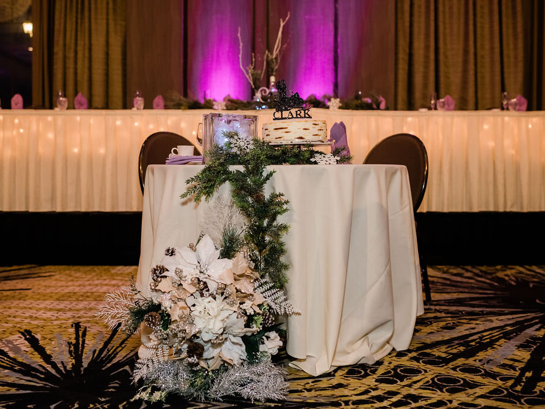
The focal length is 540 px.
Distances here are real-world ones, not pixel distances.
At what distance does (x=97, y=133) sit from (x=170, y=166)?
8.23 feet

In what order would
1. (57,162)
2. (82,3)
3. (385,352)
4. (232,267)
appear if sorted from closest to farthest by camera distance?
1. (232,267)
2. (385,352)
3. (57,162)
4. (82,3)

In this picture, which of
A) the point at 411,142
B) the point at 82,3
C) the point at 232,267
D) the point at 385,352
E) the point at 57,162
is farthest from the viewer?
the point at 82,3

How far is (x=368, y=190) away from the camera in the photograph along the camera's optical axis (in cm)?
201

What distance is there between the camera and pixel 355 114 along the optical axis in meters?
4.36

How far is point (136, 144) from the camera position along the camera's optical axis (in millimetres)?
4332

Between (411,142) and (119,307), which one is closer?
(119,307)

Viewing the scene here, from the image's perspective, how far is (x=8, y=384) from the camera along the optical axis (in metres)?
1.92

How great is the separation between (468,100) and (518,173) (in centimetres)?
197

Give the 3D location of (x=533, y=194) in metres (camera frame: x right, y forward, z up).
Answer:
(2.14, 4.36, 0.08)

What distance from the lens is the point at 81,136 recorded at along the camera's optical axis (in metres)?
4.32

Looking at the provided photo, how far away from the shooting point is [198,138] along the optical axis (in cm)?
240

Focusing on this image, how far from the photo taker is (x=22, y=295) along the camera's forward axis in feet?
10.8

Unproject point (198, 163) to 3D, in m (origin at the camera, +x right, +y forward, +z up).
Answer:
(-0.32, 2.33, 0.18)

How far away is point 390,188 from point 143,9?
4940 millimetres

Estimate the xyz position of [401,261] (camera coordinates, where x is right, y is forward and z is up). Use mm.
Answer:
(538, 2225, -239)

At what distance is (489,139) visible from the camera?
4.35 meters

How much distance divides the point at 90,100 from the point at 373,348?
5065mm

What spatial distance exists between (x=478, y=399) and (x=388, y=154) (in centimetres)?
164

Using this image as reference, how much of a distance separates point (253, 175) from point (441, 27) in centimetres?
502

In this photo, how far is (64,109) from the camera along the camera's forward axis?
15.0 feet

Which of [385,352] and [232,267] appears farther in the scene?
[385,352]
